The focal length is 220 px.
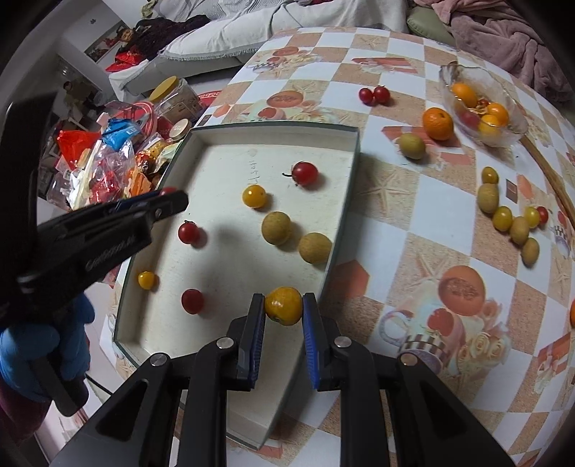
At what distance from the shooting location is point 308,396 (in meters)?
0.154

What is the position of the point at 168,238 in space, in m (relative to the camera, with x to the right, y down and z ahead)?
(-0.135, -0.008, 0.238)

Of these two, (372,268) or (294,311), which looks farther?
(372,268)

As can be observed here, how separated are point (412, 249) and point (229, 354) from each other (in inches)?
6.21

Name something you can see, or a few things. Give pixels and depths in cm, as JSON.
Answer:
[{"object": "yellow tomato", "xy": [254, 196], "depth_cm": 19.5}, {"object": "yellow fruit", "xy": [283, 305], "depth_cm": 11.1}, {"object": "table", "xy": [413, 223], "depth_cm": 16.4}]

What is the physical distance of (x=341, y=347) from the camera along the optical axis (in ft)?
0.249

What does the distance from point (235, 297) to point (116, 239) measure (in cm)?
12.7

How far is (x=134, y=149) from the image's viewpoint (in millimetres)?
552

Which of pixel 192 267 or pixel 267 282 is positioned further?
pixel 192 267

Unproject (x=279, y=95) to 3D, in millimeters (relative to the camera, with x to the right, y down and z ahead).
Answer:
(-4, -208, 256)

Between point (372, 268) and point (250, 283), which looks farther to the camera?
point (250, 283)

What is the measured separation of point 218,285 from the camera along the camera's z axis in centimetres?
20.1

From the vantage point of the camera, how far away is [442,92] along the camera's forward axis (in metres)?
0.182

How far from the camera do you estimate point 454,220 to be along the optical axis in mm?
152

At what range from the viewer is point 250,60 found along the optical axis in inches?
12.62

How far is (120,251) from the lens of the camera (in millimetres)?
82

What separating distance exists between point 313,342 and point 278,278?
106 mm

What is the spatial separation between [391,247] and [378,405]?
14.2 centimetres
